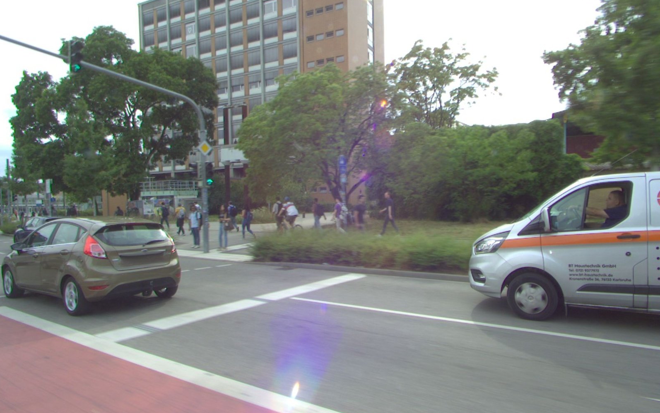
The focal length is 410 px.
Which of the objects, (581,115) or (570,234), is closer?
(570,234)

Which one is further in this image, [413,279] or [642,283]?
[413,279]

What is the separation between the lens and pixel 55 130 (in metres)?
43.9

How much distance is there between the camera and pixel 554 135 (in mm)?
24295

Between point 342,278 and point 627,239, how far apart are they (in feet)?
18.2

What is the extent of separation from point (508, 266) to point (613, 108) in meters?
4.52

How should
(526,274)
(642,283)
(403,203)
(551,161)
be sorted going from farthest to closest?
(403,203), (551,161), (526,274), (642,283)

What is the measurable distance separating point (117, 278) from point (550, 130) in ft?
83.2

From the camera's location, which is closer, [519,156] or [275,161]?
[275,161]

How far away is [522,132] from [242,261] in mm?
16029

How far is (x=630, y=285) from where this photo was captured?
16.0 feet

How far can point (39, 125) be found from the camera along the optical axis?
4388 centimetres

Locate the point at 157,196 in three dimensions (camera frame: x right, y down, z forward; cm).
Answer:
(-1577, -86, 3769)

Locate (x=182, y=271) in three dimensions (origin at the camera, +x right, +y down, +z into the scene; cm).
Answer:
(-239, 101, 667)

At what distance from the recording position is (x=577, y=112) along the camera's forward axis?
294 inches

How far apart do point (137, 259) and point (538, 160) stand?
24.2m

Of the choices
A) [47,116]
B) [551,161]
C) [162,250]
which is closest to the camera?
[162,250]

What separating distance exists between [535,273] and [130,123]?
162ft

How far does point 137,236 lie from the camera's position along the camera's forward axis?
776 cm

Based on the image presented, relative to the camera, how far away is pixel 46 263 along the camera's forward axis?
6.68 m

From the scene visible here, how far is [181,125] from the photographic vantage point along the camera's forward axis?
149ft

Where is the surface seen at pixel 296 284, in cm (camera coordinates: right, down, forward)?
(-69, 158, 853)

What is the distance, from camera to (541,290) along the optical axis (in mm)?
5380
